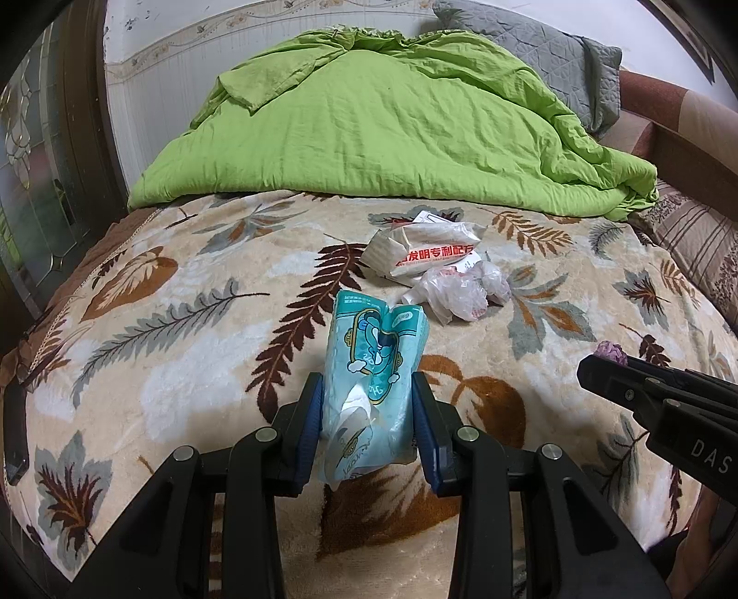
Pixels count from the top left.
The camera is separated from the green duvet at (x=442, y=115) by 47.7 cm.
The physical width of the teal tissue pack comes out to 3.4 cm.
